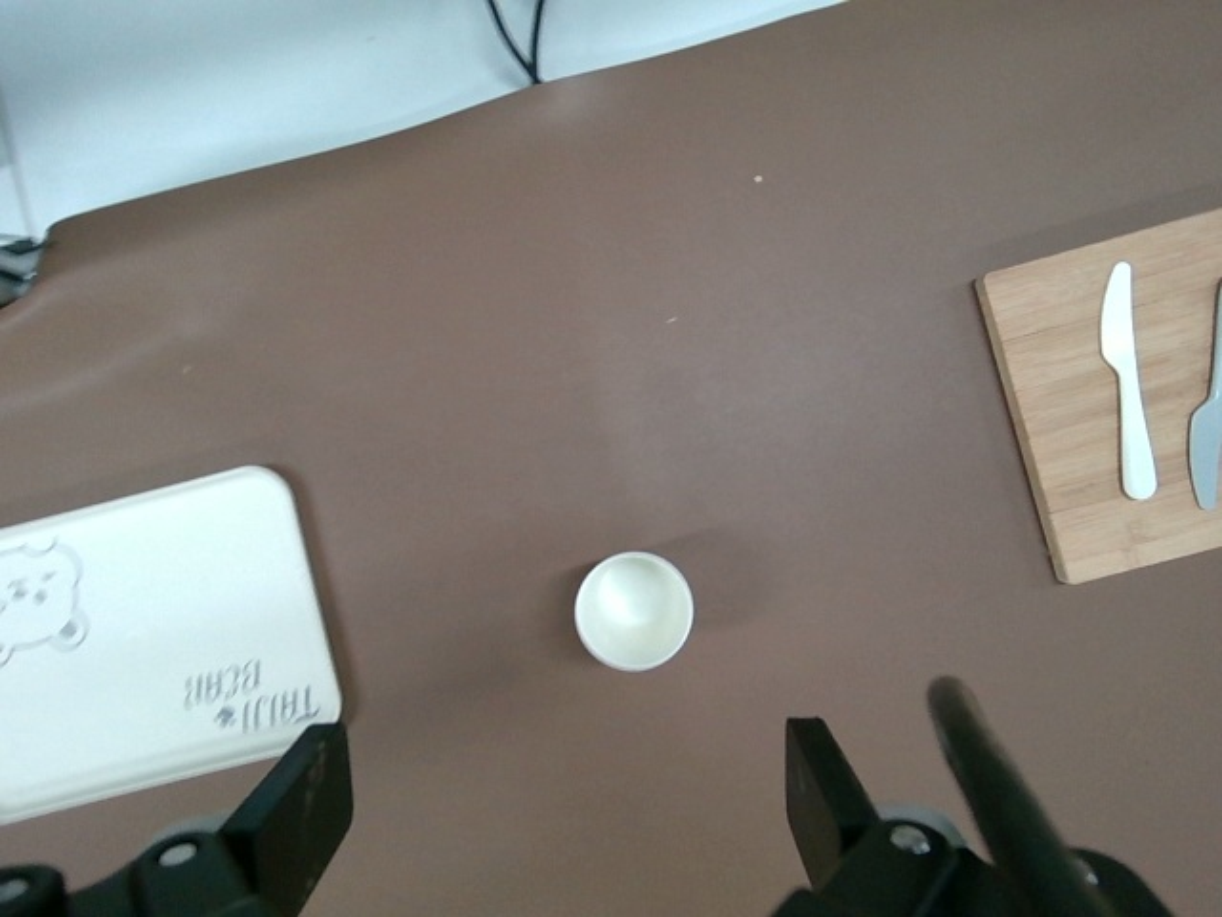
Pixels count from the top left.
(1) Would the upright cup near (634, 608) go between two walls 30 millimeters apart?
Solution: no
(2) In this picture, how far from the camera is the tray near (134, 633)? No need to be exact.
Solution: Depth: 579 millimeters.
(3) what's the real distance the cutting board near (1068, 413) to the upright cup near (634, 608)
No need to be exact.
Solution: Estimated: 351 millimeters.
